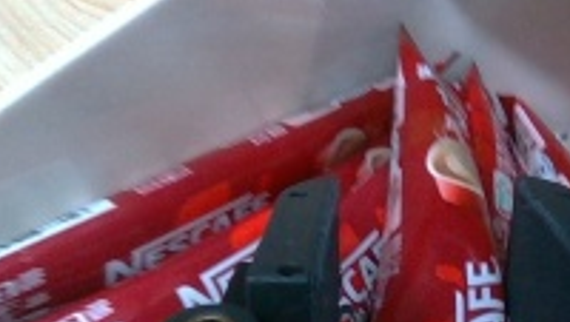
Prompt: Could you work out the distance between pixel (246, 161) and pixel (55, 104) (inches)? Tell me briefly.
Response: It comes to 1.6 in.

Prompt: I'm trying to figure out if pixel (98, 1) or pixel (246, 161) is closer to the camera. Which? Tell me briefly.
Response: The closer one is pixel (246, 161).

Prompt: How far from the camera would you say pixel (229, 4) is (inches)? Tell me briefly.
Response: 4.6 in or so.

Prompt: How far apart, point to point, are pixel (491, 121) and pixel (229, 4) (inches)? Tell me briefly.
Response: Around 3.0 in.

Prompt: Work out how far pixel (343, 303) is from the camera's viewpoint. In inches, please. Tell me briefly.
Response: 3.8 in or so.

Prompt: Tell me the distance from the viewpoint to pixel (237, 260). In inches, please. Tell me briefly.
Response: I'd estimate 4.1 in.

